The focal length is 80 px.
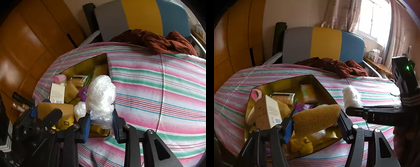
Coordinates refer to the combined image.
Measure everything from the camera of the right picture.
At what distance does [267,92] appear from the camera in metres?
0.295

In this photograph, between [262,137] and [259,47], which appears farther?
[259,47]

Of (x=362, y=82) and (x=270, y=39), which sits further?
(x=270, y=39)

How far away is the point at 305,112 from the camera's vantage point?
0.322ft

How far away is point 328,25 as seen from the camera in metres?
0.853

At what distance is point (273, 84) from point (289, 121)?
264 millimetres

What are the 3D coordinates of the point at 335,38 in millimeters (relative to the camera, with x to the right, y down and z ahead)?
(241, -651, 822)

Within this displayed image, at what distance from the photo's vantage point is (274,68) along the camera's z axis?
1.570ft

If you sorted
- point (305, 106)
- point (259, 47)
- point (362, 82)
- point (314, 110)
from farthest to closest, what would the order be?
point (259, 47)
point (362, 82)
point (305, 106)
point (314, 110)

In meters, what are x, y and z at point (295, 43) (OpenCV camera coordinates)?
(-0.269, -0.586, 0.843)

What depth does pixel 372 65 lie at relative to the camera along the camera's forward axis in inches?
38.73

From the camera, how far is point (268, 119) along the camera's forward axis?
0.130 metres

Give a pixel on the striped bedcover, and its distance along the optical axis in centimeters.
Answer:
(368,88), 41.1 centimeters

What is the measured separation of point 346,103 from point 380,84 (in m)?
0.569

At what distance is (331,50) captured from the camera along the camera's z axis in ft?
2.912

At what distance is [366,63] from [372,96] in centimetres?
76.6

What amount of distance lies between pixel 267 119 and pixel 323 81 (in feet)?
1.055

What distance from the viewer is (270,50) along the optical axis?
43.26 inches

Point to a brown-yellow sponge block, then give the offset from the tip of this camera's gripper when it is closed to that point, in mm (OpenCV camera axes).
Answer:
(315, 118), offset (-1, 2, -37)
